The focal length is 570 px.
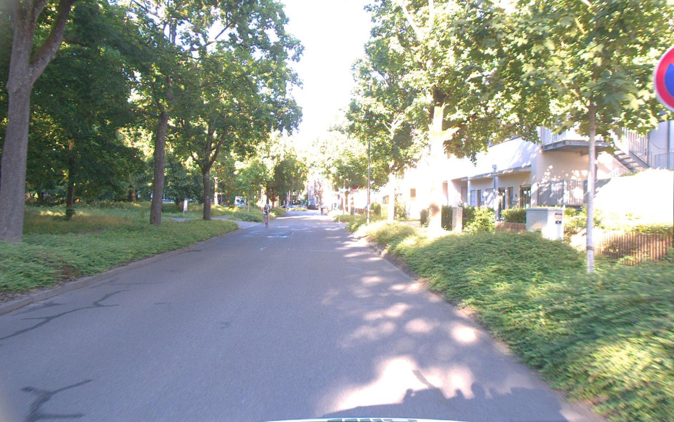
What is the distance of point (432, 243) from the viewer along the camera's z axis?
46.1 ft

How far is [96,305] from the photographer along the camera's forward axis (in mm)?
8788

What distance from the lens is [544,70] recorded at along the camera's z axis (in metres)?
8.06

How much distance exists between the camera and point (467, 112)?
18204 mm

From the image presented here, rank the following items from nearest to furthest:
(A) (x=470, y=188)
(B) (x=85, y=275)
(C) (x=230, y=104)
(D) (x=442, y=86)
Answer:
(B) (x=85, y=275)
(D) (x=442, y=86)
(C) (x=230, y=104)
(A) (x=470, y=188)

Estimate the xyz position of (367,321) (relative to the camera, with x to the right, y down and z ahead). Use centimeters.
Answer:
(34, 145, 755)

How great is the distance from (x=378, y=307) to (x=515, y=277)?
7.58 feet

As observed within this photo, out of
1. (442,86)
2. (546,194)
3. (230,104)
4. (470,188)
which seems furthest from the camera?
(470,188)

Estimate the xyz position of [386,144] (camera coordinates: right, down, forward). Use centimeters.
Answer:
(228, -312, 2962)

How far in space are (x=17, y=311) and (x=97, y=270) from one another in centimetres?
415

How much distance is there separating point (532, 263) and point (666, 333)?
17.6ft

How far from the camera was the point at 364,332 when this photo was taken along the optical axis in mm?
6884

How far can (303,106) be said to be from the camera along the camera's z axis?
3327 cm

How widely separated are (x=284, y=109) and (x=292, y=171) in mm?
42364

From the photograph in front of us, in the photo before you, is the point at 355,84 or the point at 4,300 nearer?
the point at 4,300

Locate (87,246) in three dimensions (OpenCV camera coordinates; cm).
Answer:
(-580, 84, 1292)

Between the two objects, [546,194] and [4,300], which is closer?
[4,300]

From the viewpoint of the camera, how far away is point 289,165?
245 feet

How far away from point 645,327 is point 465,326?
305 cm

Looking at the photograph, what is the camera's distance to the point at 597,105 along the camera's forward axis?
27.8 feet

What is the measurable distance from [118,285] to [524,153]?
25.2m

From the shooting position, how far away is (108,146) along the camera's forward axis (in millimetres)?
30492

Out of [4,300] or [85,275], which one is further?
[85,275]
